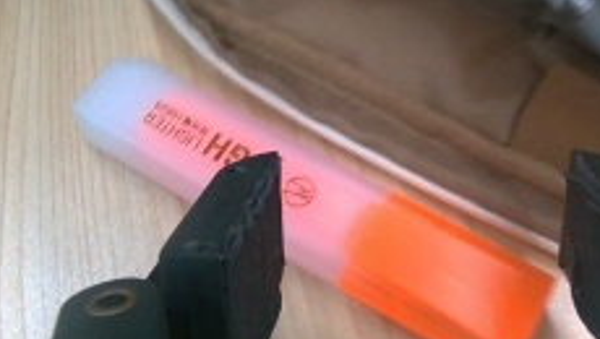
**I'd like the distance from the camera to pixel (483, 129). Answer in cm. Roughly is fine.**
13 centimetres

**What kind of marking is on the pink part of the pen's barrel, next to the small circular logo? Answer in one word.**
Lettering

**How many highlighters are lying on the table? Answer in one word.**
One

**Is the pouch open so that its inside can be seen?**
Yes, it's open

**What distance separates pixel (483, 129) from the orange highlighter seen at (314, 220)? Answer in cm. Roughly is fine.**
4 centimetres

